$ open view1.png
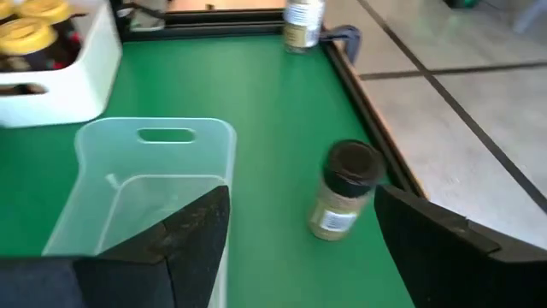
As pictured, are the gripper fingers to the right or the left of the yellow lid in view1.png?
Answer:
Right.
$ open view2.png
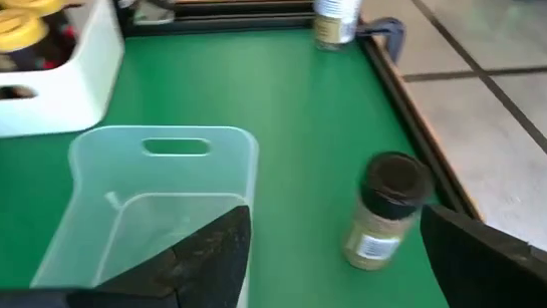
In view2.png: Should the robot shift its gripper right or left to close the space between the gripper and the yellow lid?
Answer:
Left.
